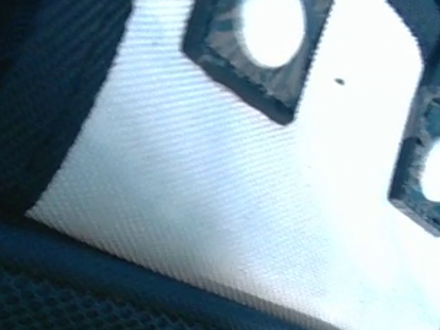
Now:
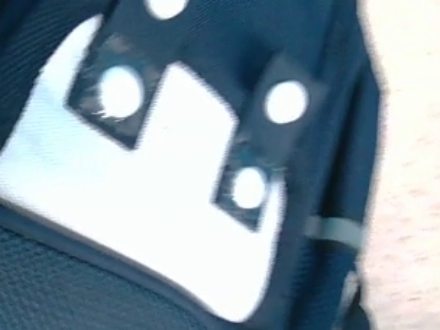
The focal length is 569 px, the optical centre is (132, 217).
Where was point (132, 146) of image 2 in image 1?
[289, 116]
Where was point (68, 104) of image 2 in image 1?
[190, 47]
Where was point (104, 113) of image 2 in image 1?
[249, 61]
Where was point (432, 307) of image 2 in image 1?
out of view
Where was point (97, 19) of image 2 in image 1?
out of view
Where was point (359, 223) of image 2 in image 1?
out of view
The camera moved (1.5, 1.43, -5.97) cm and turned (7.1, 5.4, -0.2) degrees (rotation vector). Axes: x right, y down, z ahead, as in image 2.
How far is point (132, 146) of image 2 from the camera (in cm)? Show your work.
Same point in image 1: (289, 116)
Lens distortion: small
Without the rotation = (289, 116) rotated by (-7.1, -5.4, 0.2) degrees = (231, 189)
Shift in x = 231 − 132 = 99 px
Pixels from centre = 231 − 132 = 99 px
Depth = (focal length × move right − pixels from centre × move ahead) ÷ shift = (569 × 1.5 − 99 × (-5.97)) ÷ 99 = (853.5 − (-591.03)) ÷ 99 = 1444.53 ÷ 99 = 14.6 cm
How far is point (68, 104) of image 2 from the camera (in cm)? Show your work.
Same point in image 1: (190, 47)
Lens distortion: small
Without the rotation = (190, 47) rotated by (-7.1, -5.4, 0.2) degrees = (136, 122)
Shift in x = 136 − 68 = 68 px
Pixels from centre = 136 − 132 = 4 px
Depth = (focal length × move right − pixels from centre × move ahead) ÷ shift = (569 × 1.5 − 4 × (-5.97)) ÷ 68 = (853.5 − (-23.88)) ÷ 68 = 877.38 ÷ 68 = 12.9 cm
